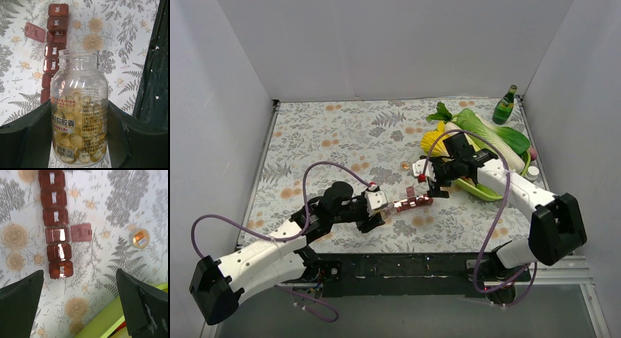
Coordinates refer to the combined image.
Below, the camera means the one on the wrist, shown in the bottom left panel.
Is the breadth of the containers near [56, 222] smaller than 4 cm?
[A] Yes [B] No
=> A
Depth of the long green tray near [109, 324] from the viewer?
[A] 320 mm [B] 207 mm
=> B
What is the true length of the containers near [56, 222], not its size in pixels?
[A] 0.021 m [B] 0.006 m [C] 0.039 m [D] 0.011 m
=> C
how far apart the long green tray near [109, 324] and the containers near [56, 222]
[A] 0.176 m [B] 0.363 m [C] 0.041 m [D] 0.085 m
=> A
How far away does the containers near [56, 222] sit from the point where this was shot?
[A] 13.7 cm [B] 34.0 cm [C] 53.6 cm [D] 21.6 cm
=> D
